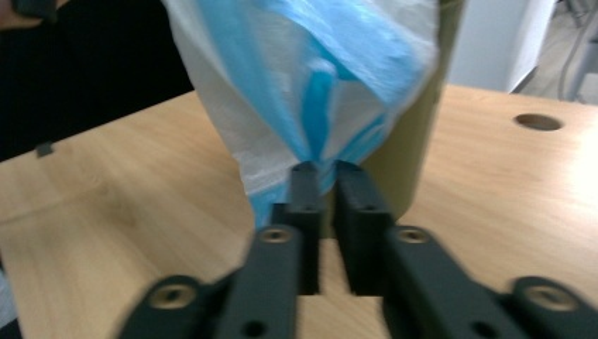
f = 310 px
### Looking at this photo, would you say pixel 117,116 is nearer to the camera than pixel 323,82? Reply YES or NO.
NO

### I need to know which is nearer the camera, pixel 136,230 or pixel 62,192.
pixel 136,230

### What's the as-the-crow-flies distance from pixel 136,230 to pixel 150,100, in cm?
110.6

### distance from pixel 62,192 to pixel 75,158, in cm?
8.9

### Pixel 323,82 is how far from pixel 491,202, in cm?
24.4

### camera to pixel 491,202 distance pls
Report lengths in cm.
27.4

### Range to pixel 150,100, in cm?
124.6

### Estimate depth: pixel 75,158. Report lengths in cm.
43.1

